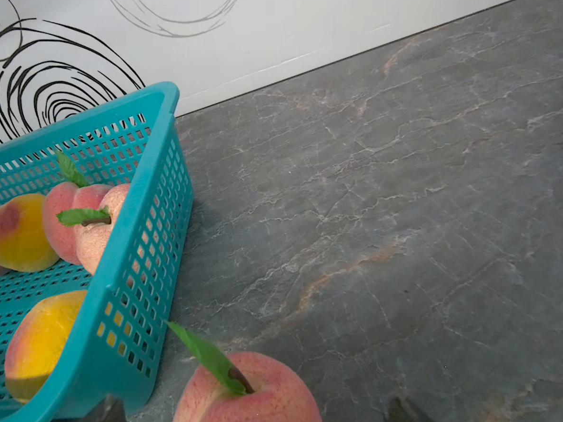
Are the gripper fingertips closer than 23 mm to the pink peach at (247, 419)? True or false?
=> false
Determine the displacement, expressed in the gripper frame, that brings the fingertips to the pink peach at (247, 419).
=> left by 4 mm, down by 50 mm, forward by 17 mm
